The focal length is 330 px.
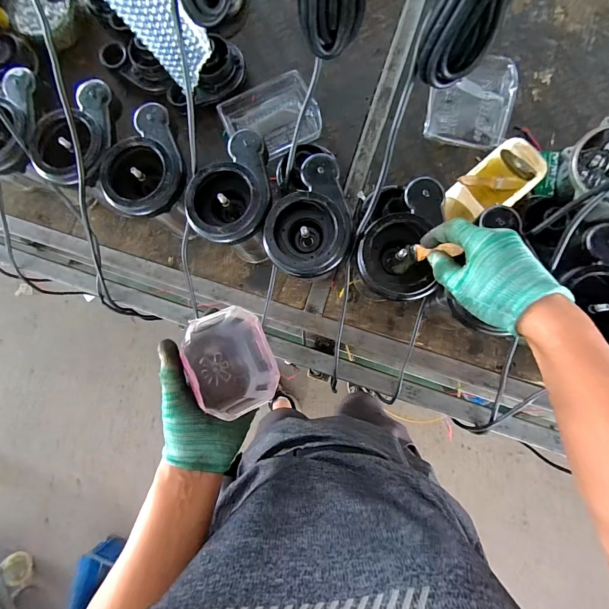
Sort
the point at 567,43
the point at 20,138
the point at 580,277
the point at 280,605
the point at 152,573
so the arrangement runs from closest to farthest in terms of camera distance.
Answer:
1. the point at 280,605
2. the point at 152,573
3. the point at 580,277
4. the point at 20,138
5. the point at 567,43

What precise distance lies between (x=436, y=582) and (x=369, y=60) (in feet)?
2.528

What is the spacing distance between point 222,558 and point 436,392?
447mm

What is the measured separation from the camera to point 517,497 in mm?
1247

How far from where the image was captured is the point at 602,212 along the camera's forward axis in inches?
21.18

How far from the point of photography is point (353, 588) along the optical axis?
222mm

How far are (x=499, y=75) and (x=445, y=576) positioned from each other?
0.780m

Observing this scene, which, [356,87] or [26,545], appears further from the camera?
[26,545]

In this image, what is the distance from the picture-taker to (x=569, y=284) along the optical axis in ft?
1.361

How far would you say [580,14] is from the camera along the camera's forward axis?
624 mm

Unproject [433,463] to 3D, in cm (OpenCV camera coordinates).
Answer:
(50.1, 61.7, 128.0)

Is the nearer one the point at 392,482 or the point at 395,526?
the point at 395,526

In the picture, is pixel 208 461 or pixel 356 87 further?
pixel 356 87

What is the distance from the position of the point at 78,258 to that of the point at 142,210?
31.1cm

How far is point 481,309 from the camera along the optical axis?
0.319 meters

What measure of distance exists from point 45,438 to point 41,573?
0.532 meters

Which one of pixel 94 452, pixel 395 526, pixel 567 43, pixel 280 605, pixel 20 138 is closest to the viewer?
pixel 280 605

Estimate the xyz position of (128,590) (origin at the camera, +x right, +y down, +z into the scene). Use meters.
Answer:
(-0.165, 0.269, 0.311)

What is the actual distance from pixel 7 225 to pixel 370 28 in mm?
832

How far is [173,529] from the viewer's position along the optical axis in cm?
33.1

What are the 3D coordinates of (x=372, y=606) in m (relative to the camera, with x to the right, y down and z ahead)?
(0.043, 0.189, 0.207)

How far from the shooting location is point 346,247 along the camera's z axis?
447 mm

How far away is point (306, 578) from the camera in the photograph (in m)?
0.236
